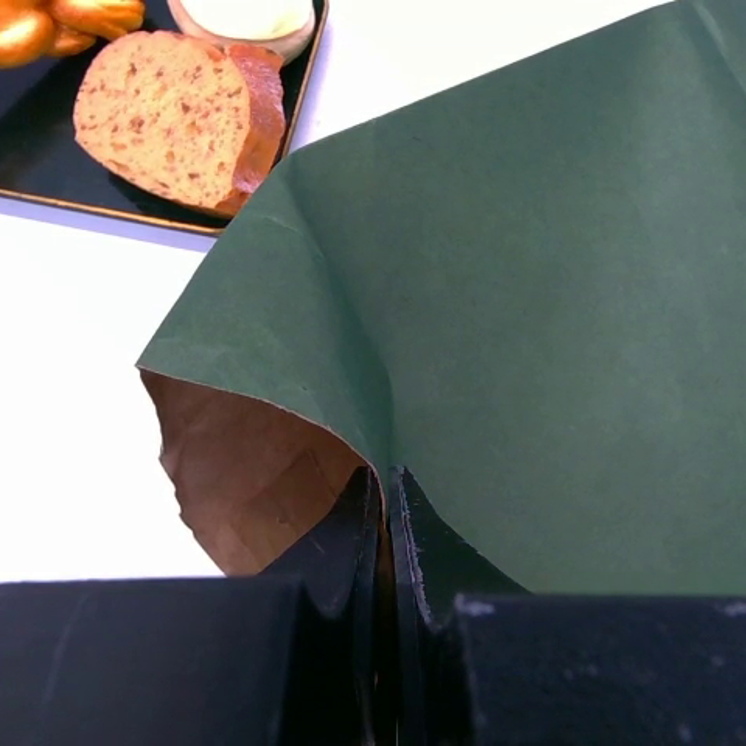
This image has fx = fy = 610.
Input: Which side edge of the image is the loaf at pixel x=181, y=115 close to, right or left?
Output: left
Input: Moving sideways, through which edge could the loaf leave the frame after the shorter trip: left or right?
Output: left
